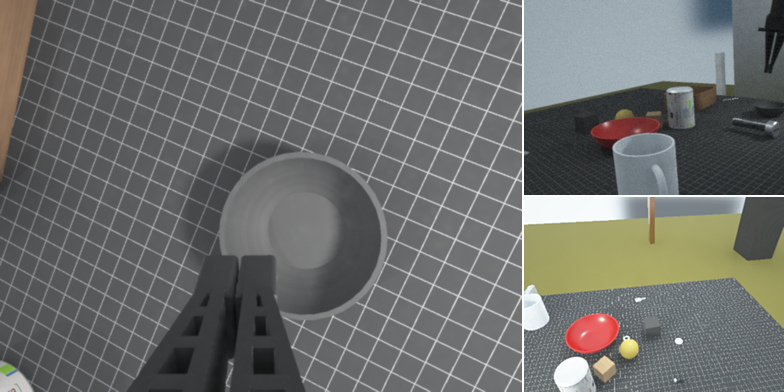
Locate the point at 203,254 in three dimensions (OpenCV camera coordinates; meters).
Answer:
(-0.038, 0.039, 0.263)

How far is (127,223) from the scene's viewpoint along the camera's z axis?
27.5cm

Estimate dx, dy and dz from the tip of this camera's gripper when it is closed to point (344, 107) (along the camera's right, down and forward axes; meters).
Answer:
(0.056, -0.081, 0.121)

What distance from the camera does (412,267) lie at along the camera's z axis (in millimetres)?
235

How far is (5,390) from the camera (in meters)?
0.274

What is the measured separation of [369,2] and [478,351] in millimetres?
213

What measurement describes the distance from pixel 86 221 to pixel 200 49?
0.469ft

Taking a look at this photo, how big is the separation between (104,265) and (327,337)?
159 mm

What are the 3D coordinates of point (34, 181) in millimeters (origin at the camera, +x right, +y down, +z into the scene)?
(-166, -10, 291)

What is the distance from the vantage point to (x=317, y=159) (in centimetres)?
21.3

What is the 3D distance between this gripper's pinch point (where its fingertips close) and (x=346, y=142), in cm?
14.7

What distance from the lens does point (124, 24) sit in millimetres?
272

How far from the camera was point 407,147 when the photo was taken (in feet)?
0.768

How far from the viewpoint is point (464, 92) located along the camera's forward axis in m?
0.227

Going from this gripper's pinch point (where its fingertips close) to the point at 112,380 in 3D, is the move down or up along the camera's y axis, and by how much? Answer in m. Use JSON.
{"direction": "down", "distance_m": 0.103}

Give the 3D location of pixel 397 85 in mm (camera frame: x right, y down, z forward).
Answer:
(81, -65, 235)

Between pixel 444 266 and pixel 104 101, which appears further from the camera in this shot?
pixel 104 101

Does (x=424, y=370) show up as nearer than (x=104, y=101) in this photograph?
Yes

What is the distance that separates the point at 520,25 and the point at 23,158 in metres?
0.333

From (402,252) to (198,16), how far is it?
0.198 metres

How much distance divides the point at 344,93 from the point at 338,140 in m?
0.028

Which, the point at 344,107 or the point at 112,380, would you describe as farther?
the point at 112,380

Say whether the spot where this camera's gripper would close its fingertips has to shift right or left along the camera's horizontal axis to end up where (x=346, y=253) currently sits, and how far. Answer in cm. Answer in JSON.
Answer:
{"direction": "right", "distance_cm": 5.7}

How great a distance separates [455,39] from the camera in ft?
0.745

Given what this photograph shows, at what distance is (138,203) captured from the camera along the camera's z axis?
273 mm
